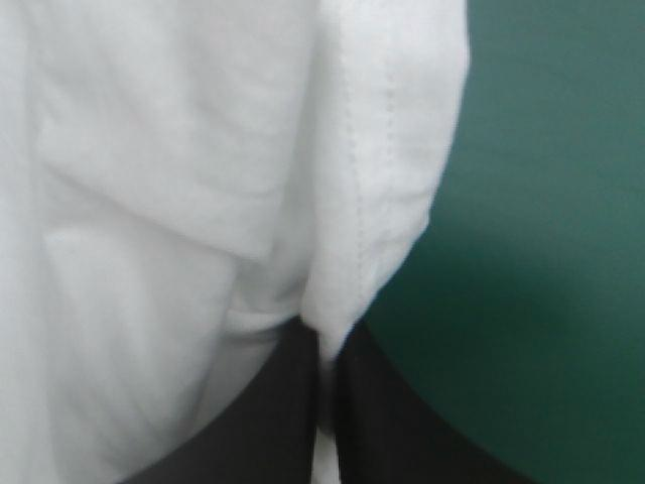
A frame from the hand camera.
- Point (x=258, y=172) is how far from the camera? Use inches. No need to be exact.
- 4 in.
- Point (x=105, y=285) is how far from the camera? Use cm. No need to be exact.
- 12 cm.
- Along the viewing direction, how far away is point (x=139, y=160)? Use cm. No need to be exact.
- 11 cm.
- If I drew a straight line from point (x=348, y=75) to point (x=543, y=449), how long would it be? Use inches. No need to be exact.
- 4 in.
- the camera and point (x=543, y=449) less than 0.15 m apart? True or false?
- True.
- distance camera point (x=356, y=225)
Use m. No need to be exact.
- 0.10 m.
